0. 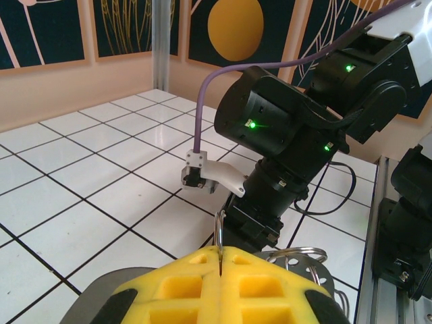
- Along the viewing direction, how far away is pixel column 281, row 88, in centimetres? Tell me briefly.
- 22.3 cm or so.
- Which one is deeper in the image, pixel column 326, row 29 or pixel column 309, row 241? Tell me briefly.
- Pixel column 326, row 29 is farther.
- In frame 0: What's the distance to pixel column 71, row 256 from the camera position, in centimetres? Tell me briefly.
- The camera is 33.0 cm from pixel column 71, row 256.
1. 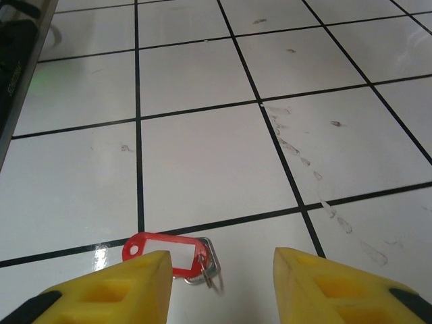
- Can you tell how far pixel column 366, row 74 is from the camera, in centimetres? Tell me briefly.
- Looks like 23.7 cm.
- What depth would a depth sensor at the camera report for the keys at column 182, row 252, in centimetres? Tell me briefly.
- Estimated at 15.1 cm.
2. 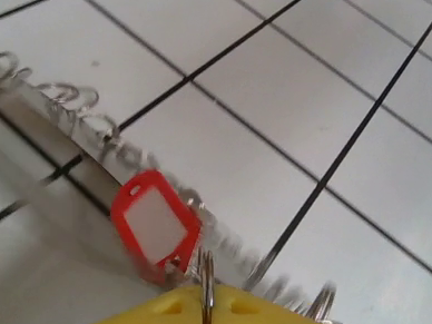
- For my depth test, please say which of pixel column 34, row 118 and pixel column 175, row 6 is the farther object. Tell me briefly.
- The more distant is pixel column 175, row 6.
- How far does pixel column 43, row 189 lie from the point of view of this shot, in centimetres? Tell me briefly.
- Somewhere near 19.5 cm.
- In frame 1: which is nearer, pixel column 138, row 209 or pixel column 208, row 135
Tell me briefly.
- The nearer one is pixel column 138, row 209.
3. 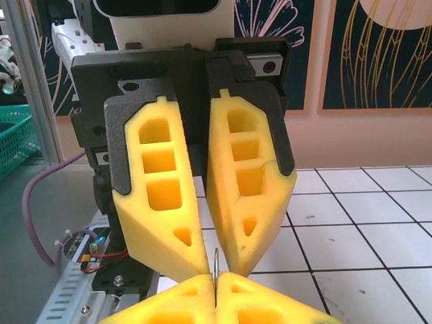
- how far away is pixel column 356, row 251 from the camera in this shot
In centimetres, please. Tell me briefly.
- Roughly 44.5 cm.
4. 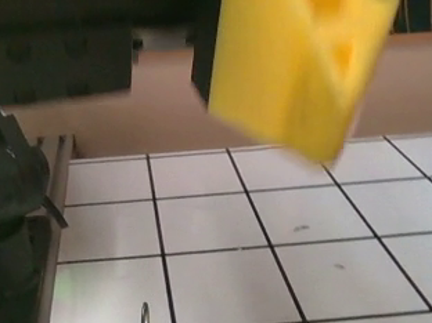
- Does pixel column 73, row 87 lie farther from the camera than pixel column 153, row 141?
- no
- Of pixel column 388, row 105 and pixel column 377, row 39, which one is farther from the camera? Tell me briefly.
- pixel column 388, row 105
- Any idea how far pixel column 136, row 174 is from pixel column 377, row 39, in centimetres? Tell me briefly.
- 54.3 cm or so.
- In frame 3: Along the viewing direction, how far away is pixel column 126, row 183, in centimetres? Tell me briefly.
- Somewhere near 9.9 cm.
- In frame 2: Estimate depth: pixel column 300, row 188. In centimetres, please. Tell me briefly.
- About 24.5 cm.
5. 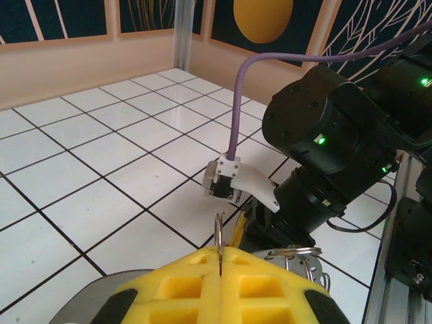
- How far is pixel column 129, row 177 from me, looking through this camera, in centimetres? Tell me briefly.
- 43.4 cm or so.
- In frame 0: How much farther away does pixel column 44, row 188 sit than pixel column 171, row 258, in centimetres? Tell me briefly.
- My estimate is 8.0 cm.
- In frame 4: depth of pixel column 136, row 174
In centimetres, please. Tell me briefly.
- Close to 63.6 cm.
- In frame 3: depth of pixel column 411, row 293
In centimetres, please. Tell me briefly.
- Its depth is about 37.6 cm.
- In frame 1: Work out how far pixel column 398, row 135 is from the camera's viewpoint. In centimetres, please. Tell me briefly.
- I'd say 19.7 cm.
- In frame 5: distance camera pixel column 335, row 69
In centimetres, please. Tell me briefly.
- I'd estimate 67.2 cm.
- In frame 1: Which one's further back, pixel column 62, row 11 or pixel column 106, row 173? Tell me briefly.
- Farther: pixel column 62, row 11
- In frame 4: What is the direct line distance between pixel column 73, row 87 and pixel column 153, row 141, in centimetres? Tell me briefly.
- That's roughly 58.0 cm.
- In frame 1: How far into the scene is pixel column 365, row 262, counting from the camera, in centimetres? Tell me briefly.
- The depth is 14.6 cm.
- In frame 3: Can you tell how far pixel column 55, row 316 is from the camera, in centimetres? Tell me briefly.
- Pixel column 55, row 316 sits about 34.8 cm away.
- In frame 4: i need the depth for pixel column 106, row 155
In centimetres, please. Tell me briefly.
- Depth: 74.1 cm.
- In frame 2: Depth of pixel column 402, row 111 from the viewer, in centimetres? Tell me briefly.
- The depth is 31.9 cm.
